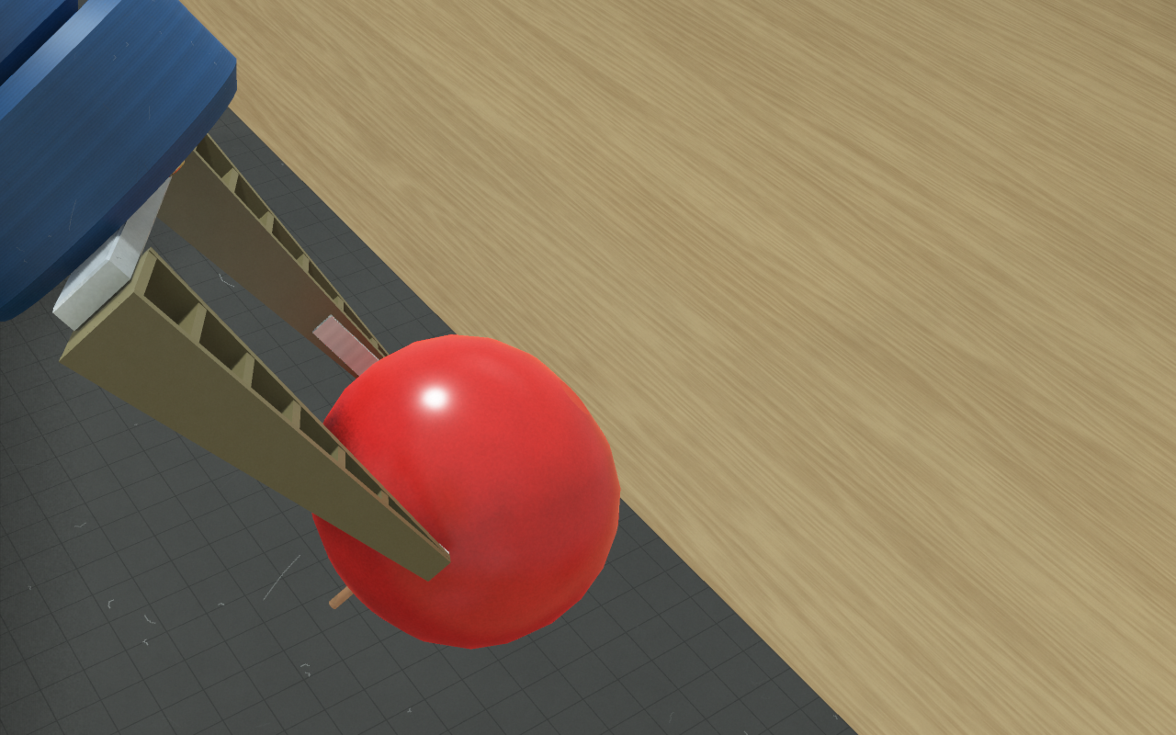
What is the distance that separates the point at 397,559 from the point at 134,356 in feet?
0.246

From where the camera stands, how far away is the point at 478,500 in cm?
31.6

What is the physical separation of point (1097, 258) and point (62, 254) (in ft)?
7.643

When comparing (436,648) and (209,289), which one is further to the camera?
(209,289)

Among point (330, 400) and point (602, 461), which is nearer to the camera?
point (602, 461)

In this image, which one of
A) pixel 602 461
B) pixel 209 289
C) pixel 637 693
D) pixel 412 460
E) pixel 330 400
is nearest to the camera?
pixel 412 460

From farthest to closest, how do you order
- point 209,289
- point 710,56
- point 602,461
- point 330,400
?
point 710,56, point 209,289, point 330,400, point 602,461

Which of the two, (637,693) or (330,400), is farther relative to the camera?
(330,400)

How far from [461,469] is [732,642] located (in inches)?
10.47

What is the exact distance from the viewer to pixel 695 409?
2053mm

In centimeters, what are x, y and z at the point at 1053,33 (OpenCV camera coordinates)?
(97.7, -70.1, 302.1)

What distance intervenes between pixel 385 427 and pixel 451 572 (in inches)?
1.40

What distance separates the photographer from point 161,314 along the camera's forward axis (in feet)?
0.849

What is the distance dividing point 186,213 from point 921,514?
5.478 ft

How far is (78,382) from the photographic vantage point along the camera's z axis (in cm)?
64.6

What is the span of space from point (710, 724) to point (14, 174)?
34.1 cm

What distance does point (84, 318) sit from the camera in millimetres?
265

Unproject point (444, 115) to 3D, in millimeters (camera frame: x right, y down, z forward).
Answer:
(-263, -461, 2630)

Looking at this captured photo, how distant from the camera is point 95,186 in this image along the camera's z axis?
273 millimetres

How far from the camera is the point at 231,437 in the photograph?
0.909 ft

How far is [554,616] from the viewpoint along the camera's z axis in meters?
0.342

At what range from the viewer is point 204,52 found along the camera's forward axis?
0.964 feet

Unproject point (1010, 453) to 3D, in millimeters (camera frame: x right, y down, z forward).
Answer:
(592, 120, 2019)
